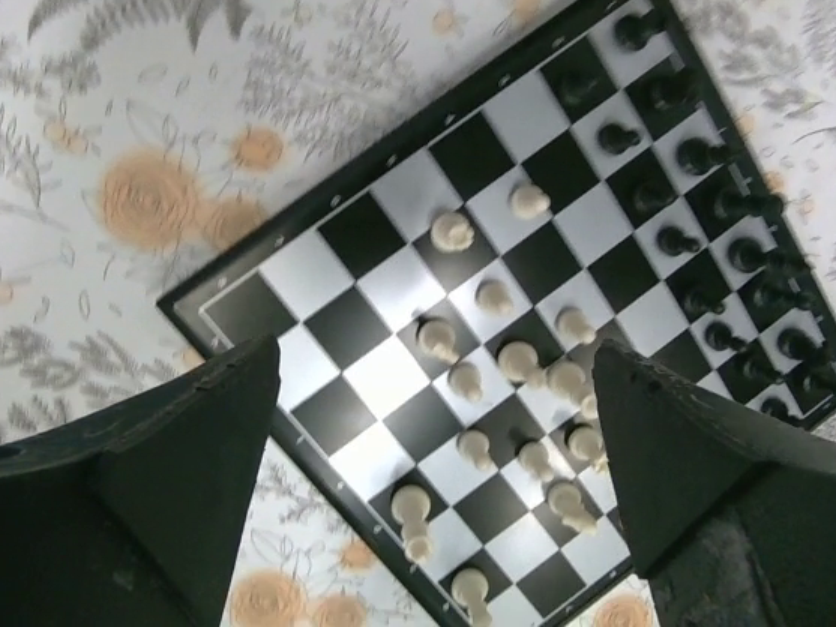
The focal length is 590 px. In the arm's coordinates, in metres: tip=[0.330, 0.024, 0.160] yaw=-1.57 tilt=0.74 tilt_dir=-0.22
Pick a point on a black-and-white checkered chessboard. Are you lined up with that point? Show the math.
Black-and-white checkered chessboard: at (342, 275)
Where the gripper would land if lowered straight down: (381, 271)
Error right in the picture ≈ -0.017 m
Error up in the picture ≈ -0.001 m
Picture right, in the arm's axes = (cos(yaw), sin(yaw)) = (cos(-1.57), sin(-1.57)) = (0.001, -1.000)
Picture up, in the arm's axes = (-sin(yaw), cos(yaw)) = (1.000, 0.001)
Move = error right × picture right + error up × picture up = -0.017 × (0.001, -1.000) + (-0.001) × (1.000, 0.001) = (-0.001, 0.017) m
Target = tip + move = (0.330, 0.024) + (-0.001, 0.017) = (0.329, 0.041) m
Length of the move = √((-0.001)² + 0.017²) = 0.017 m
Lined up (within 0.02 m)? 0.017 < 0.02, so yes
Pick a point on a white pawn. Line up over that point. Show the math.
White pawn: at (410, 503)
Where the gripper would land if lowered straight down: (381, 271)
Error right in the picture ≈ 0.014 m
Error up in the picture ≈ -0.115 m
Picture right, in the arm's axes = (cos(yaw), sin(yaw)) = (cos(-1.57), sin(-1.57)) = (0.001, -1.000)
Picture up, in the arm's axes = (-sin(yaw), cos(yaw)) = (1.000, 0.001)
Move = error right × picture right + error up × picture up = 0.014 × (0.001, -1.000) + (-0.115) × (1.000, 0.001) = (-0.115, -0.014) m
Target = tip + move = (0.330, 0.024) + (-0.115, -0.014) = (0.215, 0.010) m
Length of the move = √((-0.115)² + (-0.014)²) = 0.116 m
Lined up to begin with (within 0.02 m)? 0.116 ≥ 0.02, so no
